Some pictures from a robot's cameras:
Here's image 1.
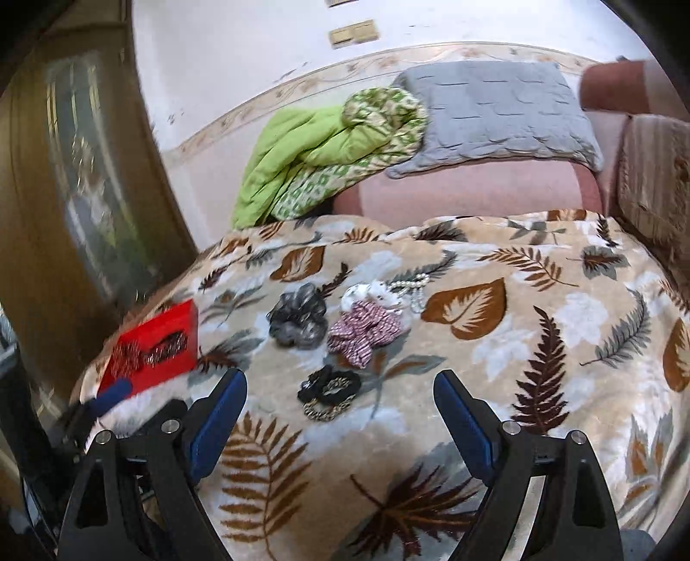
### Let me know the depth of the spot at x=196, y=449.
About 0.061 m.

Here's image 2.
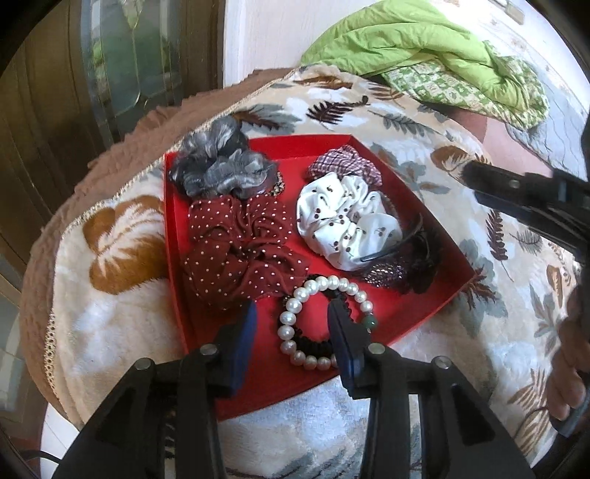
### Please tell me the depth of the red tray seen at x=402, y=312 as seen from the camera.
Roughly 0.164 m from the viewpoint.

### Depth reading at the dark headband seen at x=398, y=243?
Around 0.157 m.

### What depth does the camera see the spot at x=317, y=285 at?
It's roughly 0.149 m from the lens.

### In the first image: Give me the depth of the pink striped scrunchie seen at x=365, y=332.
0.338 m, roughly.

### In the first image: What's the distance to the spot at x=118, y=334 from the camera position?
It's about 0.575 m away.

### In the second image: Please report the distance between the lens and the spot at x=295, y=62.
Approximately 0.687 m.

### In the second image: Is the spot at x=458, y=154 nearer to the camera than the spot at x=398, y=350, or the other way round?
The spot at x=398, y=350 is closer.

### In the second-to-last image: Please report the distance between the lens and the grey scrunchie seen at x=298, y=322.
That's 0.389 m.

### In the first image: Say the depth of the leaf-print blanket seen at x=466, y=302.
It's 0.377 m away.

